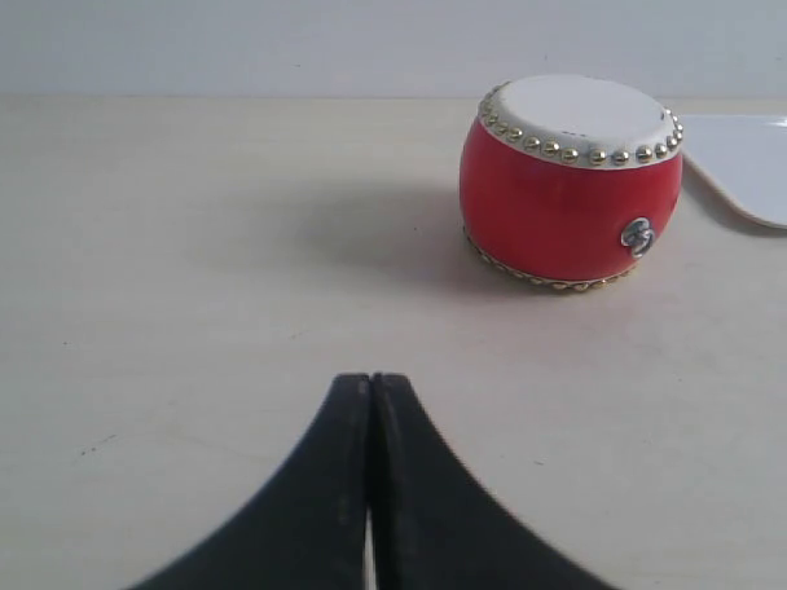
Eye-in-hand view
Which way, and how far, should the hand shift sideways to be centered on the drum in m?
0.109 meters to the right
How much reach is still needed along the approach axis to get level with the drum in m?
0.243 meters
